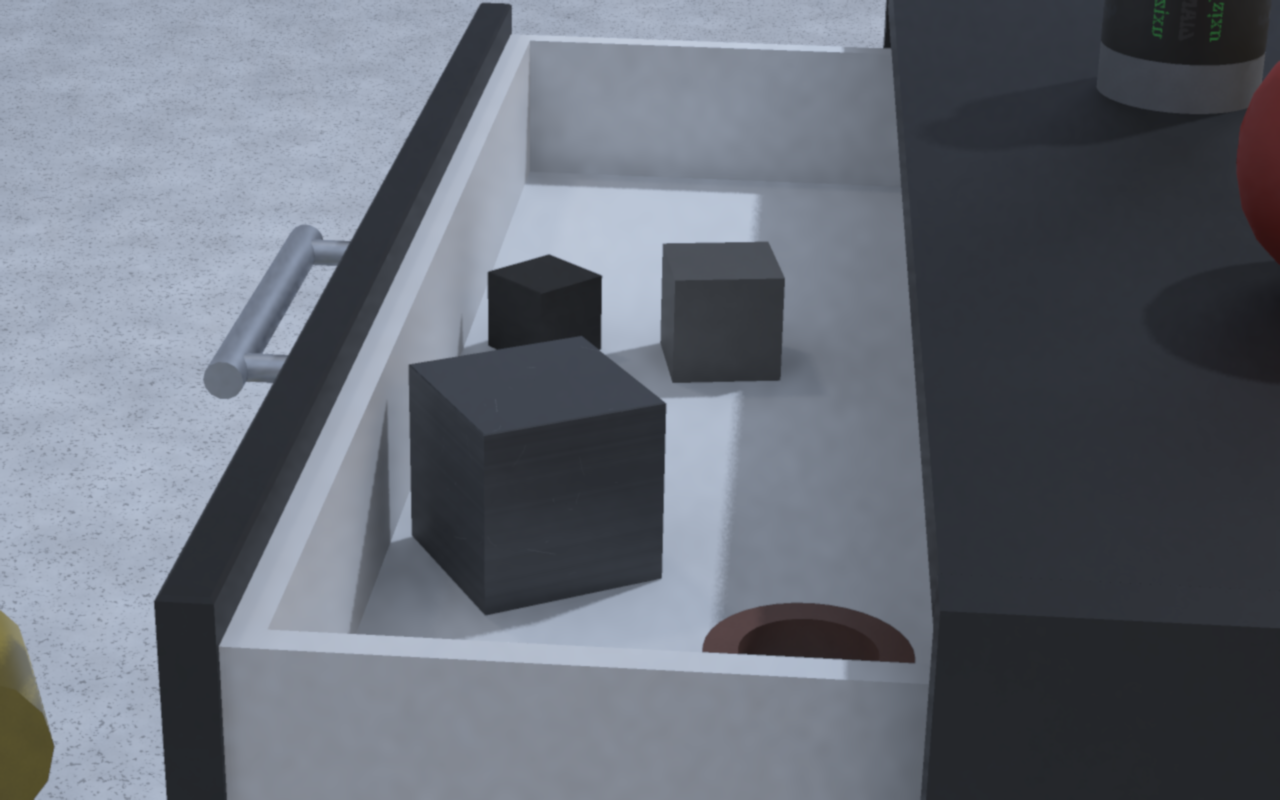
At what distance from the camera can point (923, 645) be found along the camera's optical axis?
0.606 m

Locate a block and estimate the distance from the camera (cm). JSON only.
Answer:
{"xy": [536, 473], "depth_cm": 60.7}

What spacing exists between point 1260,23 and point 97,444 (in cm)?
96.6

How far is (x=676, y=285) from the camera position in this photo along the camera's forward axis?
74.3cm

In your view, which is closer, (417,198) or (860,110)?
(417,198)

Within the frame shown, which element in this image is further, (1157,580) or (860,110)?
(860,110)

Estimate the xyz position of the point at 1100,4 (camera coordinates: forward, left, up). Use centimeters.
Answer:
(87.4, -16.2, 13.9)

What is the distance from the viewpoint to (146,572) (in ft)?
4.561

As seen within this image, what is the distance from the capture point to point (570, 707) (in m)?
0.493

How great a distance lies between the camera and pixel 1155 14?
74.3cm

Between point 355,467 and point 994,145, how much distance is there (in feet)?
0.749

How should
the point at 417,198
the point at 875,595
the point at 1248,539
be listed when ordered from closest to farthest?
the point at 1248,539
the point at 875,595
the point at 417,198

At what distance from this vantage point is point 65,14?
8.261 feet

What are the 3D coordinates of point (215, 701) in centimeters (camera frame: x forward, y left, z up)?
(49.6, 8.5, -6.0)

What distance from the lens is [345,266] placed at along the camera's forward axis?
0.663 m

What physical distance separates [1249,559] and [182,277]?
56.25 inches

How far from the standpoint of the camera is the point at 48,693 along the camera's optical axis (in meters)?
1.265

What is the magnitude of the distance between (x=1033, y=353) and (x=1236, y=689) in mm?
134
